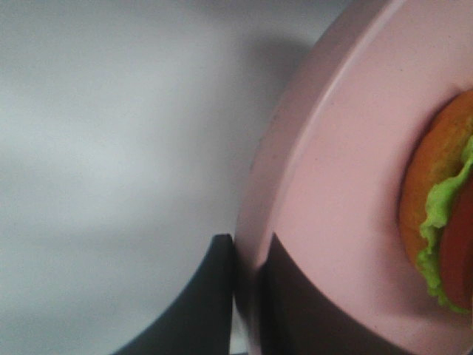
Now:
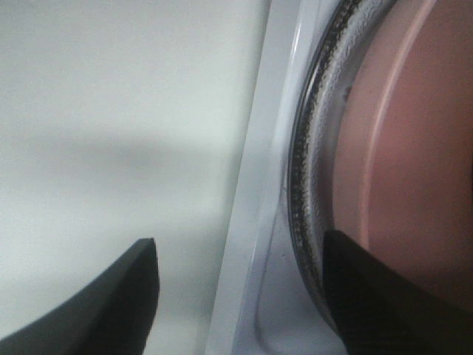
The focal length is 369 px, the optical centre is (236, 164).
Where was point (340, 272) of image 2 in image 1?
on the gripper
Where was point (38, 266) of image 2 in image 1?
[203, 198]
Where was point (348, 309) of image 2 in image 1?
on the gripper
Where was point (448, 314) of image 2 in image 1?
on the gripper
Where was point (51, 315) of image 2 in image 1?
on the gripper
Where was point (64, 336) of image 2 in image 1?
on the gripper
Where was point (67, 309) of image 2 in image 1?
on the gripper
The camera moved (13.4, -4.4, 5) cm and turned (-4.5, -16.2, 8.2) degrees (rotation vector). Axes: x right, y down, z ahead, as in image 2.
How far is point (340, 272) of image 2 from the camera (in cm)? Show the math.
Match in image 1: it moves with the camera, so can't triangulate
Depth ≈ 10.7 cm
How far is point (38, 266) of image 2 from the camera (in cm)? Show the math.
Match in image 1: (203, 198)
Lens distortion: small
Corrected for the turn = (203, 198) rotated by (4.5, 16.2, -8.2) degrees = (311, 166)
Parallax in x = 311 - 38 = 273 px
Pixels from centre = 311 - 236 = 75 px
Depth = (focal length · move right - pixels from centre · move ahead) / parallax = (369 · 13.4 - 75 · 5) / 273 = (4944.6 - 375) / 273 = 4569.6 / 273 = 16.7 cm
